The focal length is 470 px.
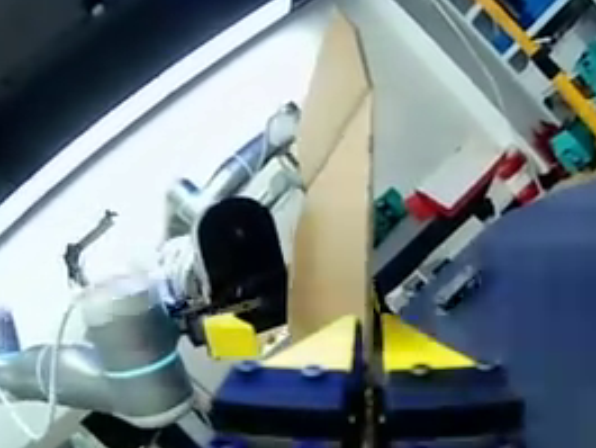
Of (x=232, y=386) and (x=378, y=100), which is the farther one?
(x=378, y=100)

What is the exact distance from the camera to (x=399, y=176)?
340.9 cm

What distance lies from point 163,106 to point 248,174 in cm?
226.8

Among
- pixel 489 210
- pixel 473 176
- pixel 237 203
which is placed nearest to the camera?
pixel 237 203

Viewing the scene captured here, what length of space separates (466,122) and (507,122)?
34.0cm

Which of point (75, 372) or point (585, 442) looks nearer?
point (585, 442)

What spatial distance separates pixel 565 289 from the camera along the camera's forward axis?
0.404 meters

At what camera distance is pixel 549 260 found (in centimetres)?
49.4

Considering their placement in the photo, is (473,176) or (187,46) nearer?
(473,176)

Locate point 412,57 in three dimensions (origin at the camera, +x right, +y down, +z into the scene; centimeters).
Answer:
(92.0, -133.4, 355.1)

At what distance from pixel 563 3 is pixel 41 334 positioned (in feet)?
14.076

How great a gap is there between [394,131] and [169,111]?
1.723 m

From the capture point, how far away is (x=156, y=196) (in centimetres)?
331.2

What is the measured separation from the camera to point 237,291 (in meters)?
0.362

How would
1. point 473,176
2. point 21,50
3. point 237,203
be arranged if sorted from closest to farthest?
point 237,203
point 473,176
point 21,50

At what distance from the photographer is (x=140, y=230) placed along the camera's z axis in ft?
10.734

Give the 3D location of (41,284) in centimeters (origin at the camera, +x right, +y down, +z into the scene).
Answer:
(-194.1, 53.2, 318.8)

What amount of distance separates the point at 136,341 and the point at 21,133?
11.767ft

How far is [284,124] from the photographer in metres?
1.516

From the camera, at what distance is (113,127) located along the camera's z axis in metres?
3.098

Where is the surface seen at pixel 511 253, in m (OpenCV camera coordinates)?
(0.299, 0.050, 0.620)

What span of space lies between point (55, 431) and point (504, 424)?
143.43 inches

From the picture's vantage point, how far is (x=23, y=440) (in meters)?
2.863
